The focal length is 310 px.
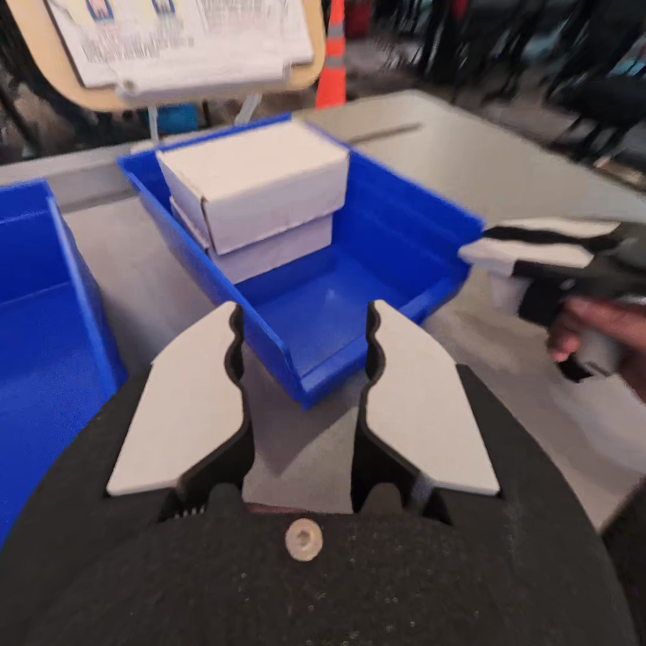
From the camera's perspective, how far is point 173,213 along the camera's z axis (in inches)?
13.35

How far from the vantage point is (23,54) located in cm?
115.7

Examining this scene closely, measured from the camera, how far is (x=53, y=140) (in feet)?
6.210

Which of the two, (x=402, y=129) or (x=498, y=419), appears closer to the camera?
(x=498, y=419)

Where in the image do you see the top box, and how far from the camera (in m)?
(259,183), 0.264 m

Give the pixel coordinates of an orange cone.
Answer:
(332, 53)

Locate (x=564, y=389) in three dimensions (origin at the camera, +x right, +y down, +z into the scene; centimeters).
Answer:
(22.2, 6.2, 29.3)

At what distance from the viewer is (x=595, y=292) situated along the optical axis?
20.3cm

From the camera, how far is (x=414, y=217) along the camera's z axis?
1.013ft

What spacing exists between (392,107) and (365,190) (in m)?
0.511

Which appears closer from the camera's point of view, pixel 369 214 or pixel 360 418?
pixel 360 418

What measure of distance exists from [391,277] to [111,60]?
38.3 cm

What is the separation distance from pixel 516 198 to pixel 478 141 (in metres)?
0.199

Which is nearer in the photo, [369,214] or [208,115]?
[369,214]

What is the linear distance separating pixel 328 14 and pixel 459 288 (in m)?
4.703

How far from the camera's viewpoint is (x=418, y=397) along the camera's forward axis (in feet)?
0.264

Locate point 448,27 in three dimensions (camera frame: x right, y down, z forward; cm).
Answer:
(95.1, -226.4, 243.2)

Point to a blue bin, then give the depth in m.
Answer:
(398,234), 0.330 m

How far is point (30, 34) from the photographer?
290mm

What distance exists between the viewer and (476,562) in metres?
0.047
